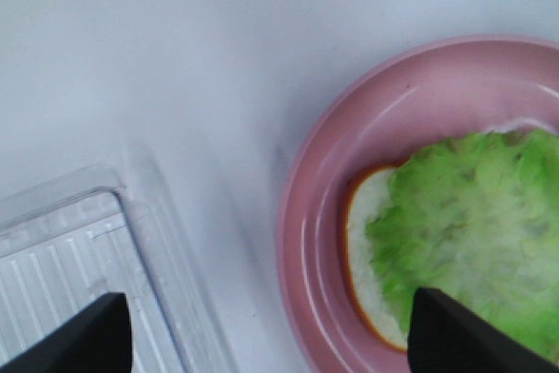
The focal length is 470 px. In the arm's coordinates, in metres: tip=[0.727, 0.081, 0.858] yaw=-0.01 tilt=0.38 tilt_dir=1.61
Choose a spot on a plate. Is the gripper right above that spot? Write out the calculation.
Plate: pixel (449, 88)
Spot straight below the gripper: (268, 264)
Gap right in the image ≈ 0.091 m
Gap up in the image ≈ 0.093 m
Image right, in the arm's axes = (cos(yaw), sin(yaw)) = (cos(-0.01), sin(-0.01)) = (1.000, -0.010)
Image up, in the arm's axes = (-sin(yaw), cos(yaw)) = (0.010, 1.000)
Move = gap right × image right + gap up × image up = 0.091 × (1.000, -0.010) + 0.093 × (0.010, 1.000) = (0.092, 0.092) m
New position = tip + move = (0.727, 0.081) + (0.092, 0.092) = (0.819, 0.173) m
Length of the move = √(0.092² + 0.092²) = 0.130 m
Lined up (within 0.02 m)? 0.130 ≥ 0.02, so no
